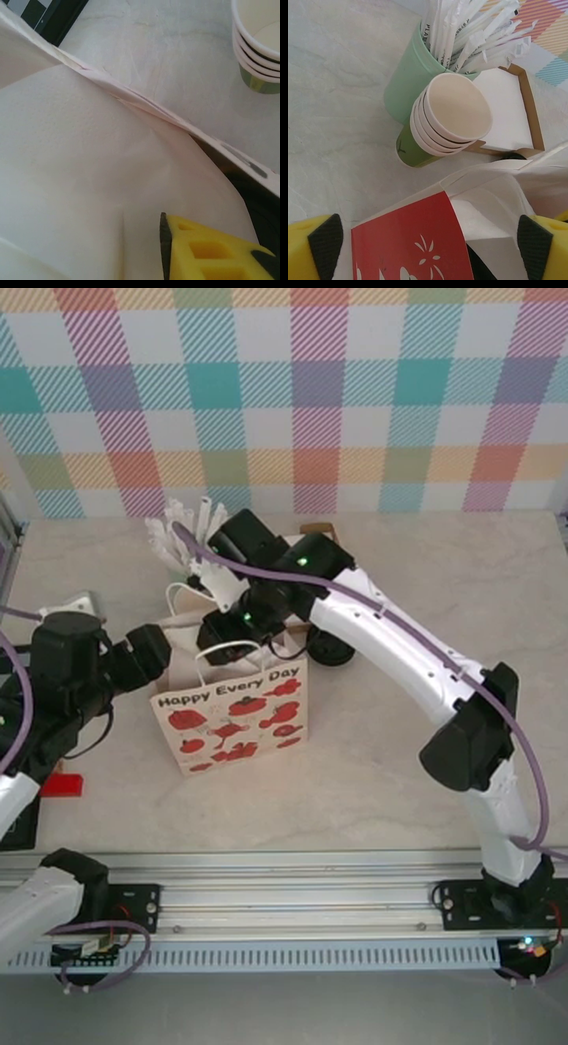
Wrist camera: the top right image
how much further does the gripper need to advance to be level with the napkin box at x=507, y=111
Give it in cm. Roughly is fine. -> The napkin box at x=507, y=111 is 39 cm ahead.
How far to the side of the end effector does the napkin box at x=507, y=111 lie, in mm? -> Estimate: 167 mm to the right.
